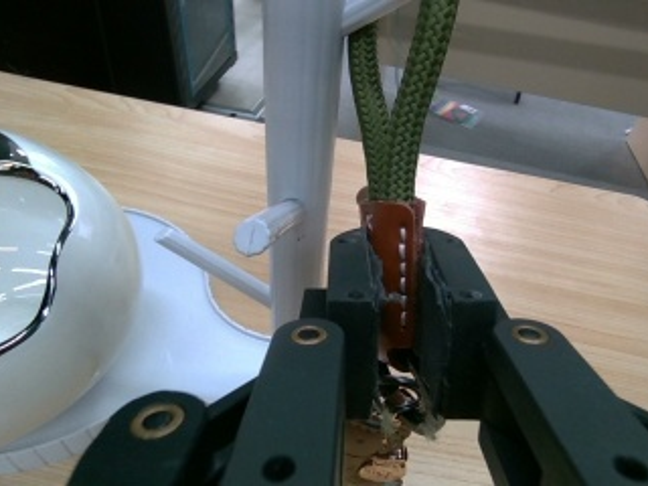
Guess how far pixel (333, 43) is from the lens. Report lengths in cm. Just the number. 10.3
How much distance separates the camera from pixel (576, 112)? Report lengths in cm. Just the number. 205.0
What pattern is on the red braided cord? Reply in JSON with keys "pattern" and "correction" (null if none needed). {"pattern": "braided weave", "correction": "The cord is green, not red."}
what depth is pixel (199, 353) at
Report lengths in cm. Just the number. 23.7
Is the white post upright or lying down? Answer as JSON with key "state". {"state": "upright"}
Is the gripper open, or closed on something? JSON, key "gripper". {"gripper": "closed on something"}
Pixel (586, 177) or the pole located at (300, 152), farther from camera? pixel (586, 177)
